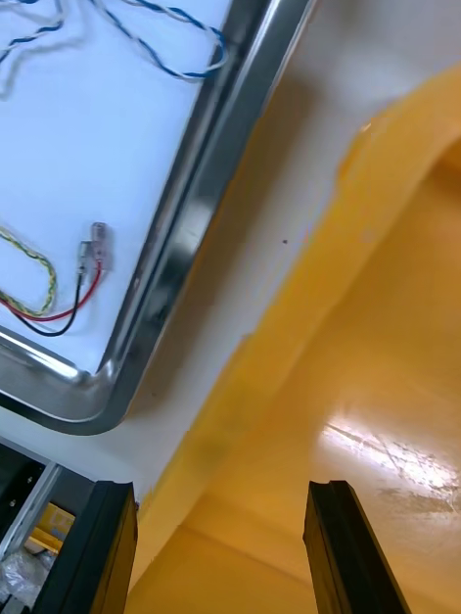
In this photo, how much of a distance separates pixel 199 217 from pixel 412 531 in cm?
22.7

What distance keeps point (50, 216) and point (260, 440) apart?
16.2 centimetres

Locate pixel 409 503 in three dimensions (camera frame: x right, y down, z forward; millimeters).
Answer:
(104, 114, 224)

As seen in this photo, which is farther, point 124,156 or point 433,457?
point 433,457

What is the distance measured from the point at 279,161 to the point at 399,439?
155 mm

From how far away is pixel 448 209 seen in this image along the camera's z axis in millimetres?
153

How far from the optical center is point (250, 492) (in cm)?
24.0

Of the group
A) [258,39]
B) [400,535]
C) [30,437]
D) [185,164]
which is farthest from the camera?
[30,437]

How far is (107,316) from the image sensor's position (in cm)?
20.1

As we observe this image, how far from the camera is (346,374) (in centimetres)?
19.3

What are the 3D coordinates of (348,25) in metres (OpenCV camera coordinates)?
(0.042, -0.099, 0.135)

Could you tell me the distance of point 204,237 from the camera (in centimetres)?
14.4

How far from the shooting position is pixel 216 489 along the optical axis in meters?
0.244

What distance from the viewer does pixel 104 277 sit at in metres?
0.191

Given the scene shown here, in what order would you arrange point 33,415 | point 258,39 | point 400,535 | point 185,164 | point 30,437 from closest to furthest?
point 258,39 < point 185,164 < point 33,415 < point 400,535 < point 30,437

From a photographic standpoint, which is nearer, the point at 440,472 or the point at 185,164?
the point at 185,164

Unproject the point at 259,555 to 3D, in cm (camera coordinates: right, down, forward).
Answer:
(2.0, 17.3, 26.7)

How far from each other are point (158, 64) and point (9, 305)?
0.475ft

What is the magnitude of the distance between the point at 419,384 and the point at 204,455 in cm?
11.3

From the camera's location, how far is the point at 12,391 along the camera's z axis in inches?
7.92

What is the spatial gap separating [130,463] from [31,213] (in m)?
0.167

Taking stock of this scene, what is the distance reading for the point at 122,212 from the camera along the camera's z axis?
6.86 inches
